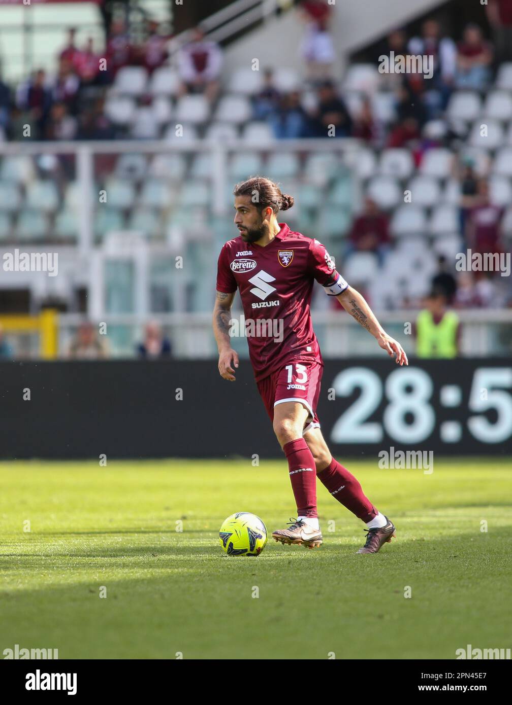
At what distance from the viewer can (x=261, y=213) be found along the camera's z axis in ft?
22.5

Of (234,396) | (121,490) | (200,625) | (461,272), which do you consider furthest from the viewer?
(461,272)

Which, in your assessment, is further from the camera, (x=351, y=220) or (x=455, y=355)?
(x=351, y=220)

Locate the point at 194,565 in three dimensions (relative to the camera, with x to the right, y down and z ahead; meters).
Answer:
(-0.32, 1.13, 6.11)

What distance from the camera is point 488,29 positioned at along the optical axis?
22.7 m

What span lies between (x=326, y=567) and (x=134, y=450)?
8.65m

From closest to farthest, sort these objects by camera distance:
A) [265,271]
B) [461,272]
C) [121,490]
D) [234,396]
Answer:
[265,271], [121,490], [234,396], [461,272]

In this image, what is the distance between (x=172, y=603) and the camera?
5020 mm

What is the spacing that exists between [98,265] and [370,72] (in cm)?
703

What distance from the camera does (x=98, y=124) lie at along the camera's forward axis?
20844 mm

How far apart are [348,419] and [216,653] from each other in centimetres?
1025

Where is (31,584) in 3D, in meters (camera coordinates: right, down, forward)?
(-1.07, 1.11, 5.49)

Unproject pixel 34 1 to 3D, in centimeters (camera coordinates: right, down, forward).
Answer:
(-450, -715, 2347)

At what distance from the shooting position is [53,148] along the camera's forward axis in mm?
18797

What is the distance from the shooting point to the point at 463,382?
14.2m

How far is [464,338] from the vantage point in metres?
15.0

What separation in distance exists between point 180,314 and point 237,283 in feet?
30.9

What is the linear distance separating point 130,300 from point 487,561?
11192mm

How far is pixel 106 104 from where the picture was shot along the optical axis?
70.4ft

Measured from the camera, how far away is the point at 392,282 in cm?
1808

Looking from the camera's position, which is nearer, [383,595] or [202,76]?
[383,595]

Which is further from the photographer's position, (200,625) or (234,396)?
(234,396)
